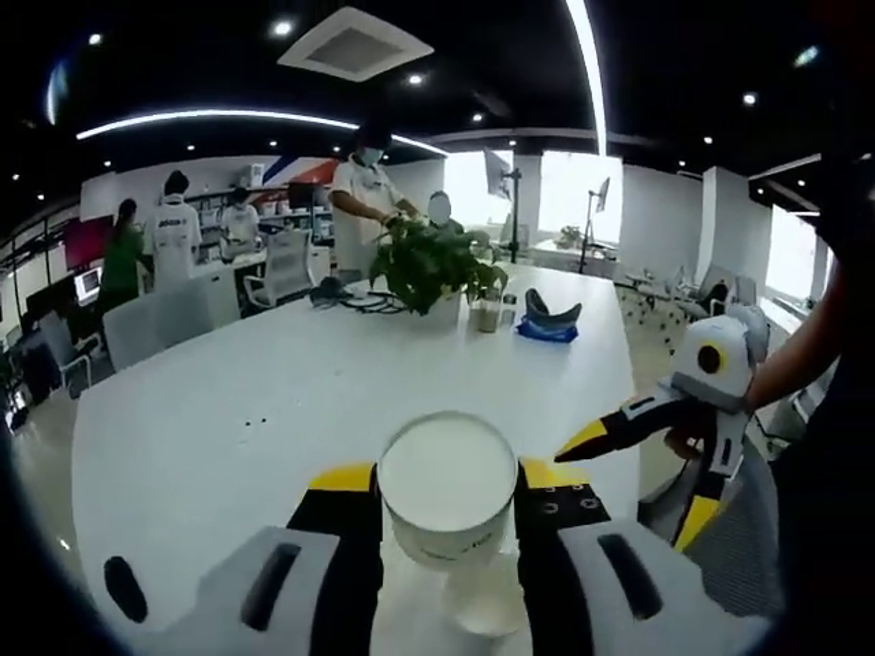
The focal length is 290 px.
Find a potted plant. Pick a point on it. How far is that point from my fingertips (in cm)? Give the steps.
Where the fingertips would meet: pixel (438, 439), depth ≈ 12.4 cm
Potted plant: pixel (429, 265), depth ≈ 71.2 cm
Forward = object depth - fingertip depth = 71.2 - 12.4 = 58.8 cm
Right of the fingertips ≈ -3.2 cm
Down from the fingertips ≈ -20.4 cm
Straight-line distance = sqrt(forward^2 + right^2 + down^2) = sqrt(58.8^2 + (-3.2)^2 + (-20.4)^2) = 62.3 cm
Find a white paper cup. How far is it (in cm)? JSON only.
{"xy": [447, 502], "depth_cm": 8.0}
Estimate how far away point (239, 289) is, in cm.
233.8
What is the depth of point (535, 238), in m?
5.436
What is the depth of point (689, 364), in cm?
16.9
